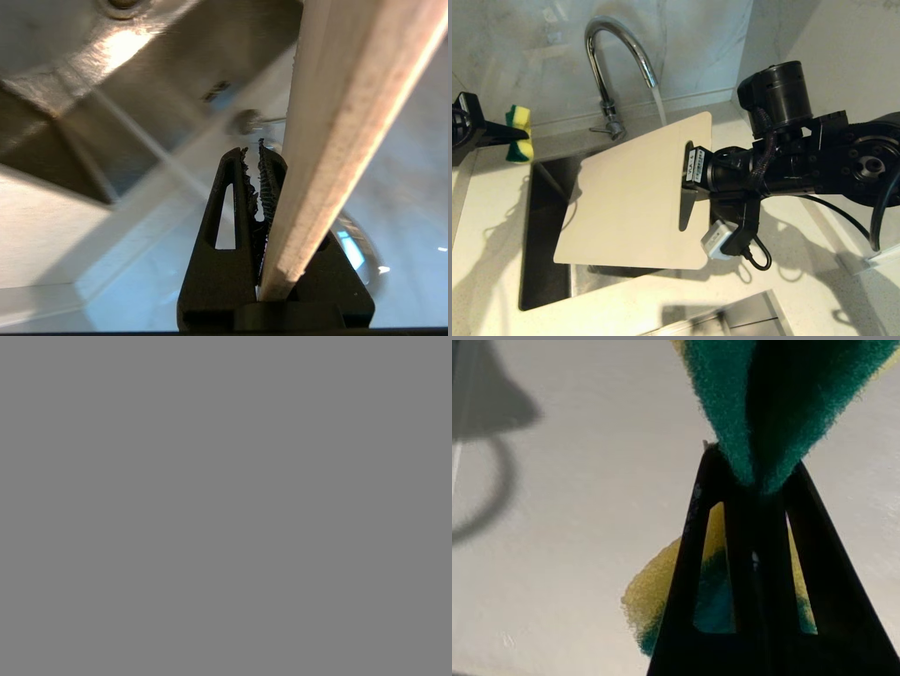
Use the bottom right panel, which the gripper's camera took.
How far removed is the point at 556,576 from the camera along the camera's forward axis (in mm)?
301

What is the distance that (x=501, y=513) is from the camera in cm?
29.5

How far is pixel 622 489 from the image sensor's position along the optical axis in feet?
0.97

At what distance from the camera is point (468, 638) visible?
306 mm

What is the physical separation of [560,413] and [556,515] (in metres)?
0.05

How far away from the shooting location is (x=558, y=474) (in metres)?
0.29

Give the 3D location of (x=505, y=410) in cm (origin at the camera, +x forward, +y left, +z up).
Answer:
(28.7, 8.5, 4.9)

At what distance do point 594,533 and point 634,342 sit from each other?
0.10m

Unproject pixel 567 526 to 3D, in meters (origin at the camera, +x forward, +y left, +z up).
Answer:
(0.297, 0.056, -0.009)

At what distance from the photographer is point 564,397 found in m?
0.29

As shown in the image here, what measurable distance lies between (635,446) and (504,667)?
136mm

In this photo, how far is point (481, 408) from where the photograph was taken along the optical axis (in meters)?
0.29

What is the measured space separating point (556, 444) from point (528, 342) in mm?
52

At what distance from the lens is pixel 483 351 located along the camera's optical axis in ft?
0.92

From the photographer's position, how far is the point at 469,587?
11.88 inches

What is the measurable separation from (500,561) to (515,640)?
0.141ft

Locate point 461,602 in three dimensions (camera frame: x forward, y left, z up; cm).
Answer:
(30.3, 11.1, -4.9)

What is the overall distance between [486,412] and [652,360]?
0.09m
